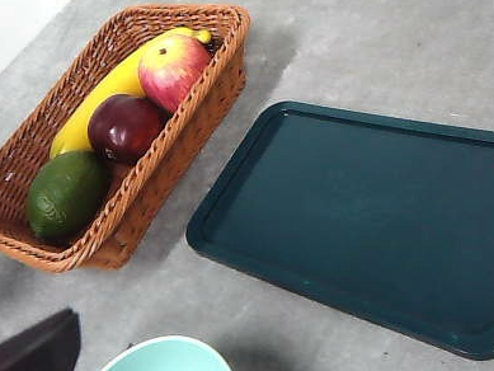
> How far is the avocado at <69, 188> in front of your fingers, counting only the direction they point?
About 35.3 cm.
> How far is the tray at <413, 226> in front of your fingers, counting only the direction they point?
About 26.0 cm.
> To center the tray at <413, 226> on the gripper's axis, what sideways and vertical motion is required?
Right 8.6 cm; down 9.9 cm.
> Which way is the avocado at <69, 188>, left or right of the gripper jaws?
Left.
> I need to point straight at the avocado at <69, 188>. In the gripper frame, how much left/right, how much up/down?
Left 18.8 cm; down 10.6 cm.
